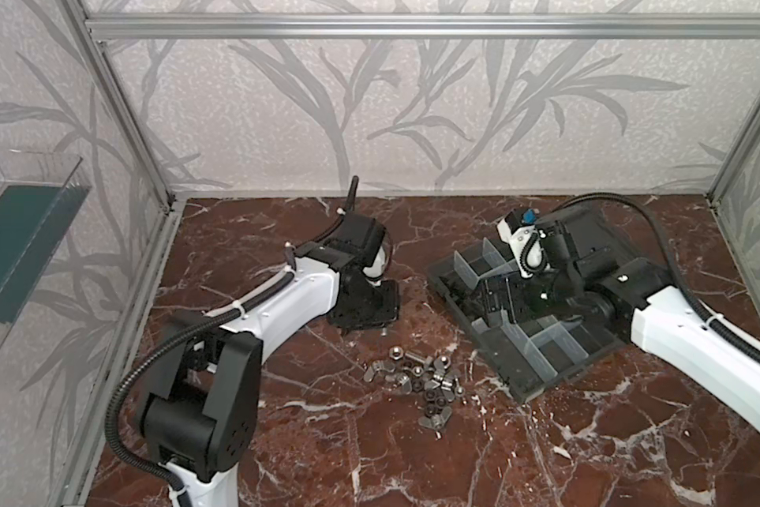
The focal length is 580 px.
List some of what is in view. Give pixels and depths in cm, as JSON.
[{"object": "aluminium frame crossbar", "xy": [739, 27], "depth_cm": 96.5}, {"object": "pile of screws and nuts", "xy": [429, 377], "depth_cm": 96.1}]
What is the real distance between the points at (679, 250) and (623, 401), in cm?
37.4
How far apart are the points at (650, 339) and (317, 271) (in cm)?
36.7
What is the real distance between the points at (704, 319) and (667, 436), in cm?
45.0
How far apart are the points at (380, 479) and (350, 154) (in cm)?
64.4
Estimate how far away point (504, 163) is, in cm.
123.5
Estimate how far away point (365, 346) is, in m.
1.01
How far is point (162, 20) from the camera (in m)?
0.96
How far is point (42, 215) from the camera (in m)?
0.70
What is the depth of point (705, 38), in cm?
101.6
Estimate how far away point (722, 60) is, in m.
1.05
